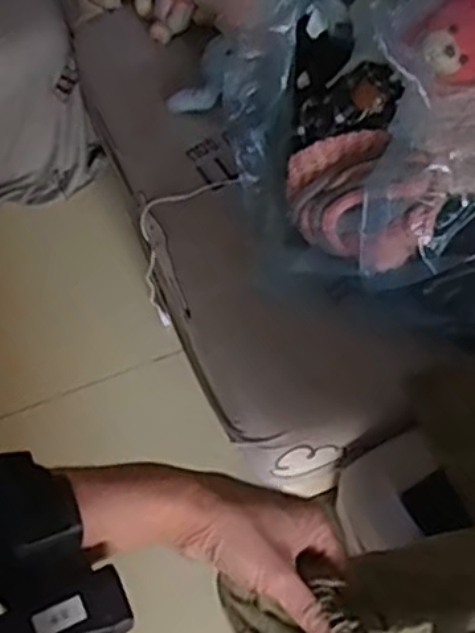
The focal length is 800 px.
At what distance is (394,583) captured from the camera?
25.63 inches

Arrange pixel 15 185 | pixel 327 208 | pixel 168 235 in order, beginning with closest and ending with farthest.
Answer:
pixel 327 208, pixel 168 235, pixel 15 185

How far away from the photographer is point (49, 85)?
1668mm

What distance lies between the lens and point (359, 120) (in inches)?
42.39

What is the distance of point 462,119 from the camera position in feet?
3.275

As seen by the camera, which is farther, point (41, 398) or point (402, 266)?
point (41, 398)

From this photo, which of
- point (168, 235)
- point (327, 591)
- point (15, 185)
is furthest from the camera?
point (15, 185)

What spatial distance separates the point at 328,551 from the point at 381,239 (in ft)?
2.160

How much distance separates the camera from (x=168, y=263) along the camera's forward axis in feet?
4.297

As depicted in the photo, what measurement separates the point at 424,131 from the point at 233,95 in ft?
1.046

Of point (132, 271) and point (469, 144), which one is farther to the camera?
point (132, 271)

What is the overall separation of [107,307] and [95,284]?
54 millimetres

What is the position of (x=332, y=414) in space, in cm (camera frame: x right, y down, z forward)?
(13.4, 13.8, 111.6)

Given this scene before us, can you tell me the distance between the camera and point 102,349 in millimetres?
1573

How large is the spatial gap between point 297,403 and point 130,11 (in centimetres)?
87.1

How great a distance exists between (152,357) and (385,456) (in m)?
0.612

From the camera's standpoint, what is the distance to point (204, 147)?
134.7 cm

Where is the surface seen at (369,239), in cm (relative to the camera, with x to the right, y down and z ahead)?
(17.8, -10.3, 106.5)

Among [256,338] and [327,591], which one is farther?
[256,338]

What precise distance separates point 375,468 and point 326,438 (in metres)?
0.079

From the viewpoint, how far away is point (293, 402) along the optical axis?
44.83 inches

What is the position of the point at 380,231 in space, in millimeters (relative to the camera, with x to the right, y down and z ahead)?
(190, -112, 1052)

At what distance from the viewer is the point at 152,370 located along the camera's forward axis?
1555 mm
